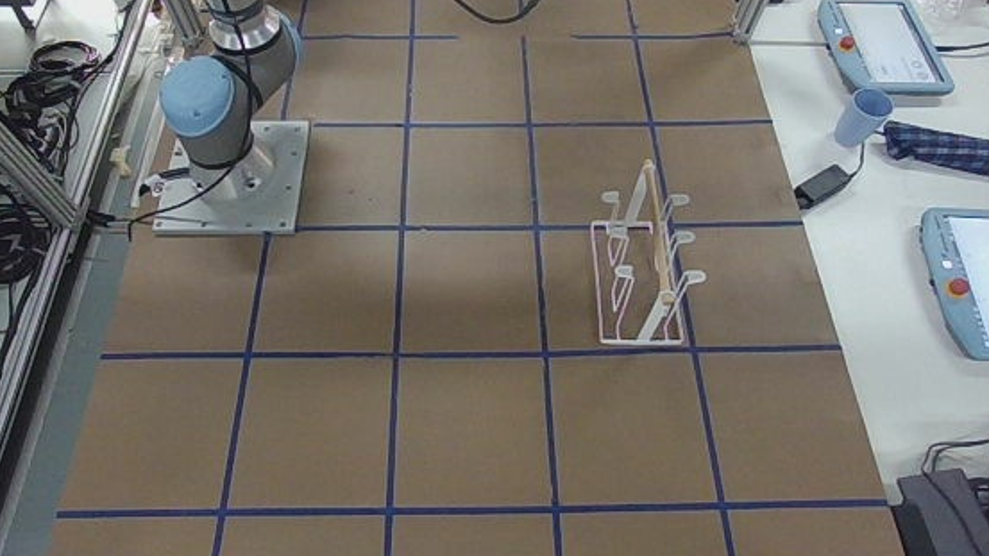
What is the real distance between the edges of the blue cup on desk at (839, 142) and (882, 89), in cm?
12.5
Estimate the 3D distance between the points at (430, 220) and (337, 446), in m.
0.422
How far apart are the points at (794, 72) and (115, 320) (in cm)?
145.4
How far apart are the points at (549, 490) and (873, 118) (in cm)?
97.6
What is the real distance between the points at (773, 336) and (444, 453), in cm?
56.0
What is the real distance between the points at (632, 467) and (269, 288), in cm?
65.0
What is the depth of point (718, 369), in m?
1.042
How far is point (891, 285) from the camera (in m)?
1.203
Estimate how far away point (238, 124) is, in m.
1.077
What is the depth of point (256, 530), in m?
0.934
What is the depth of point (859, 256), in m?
1.232
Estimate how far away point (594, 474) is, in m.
0.967
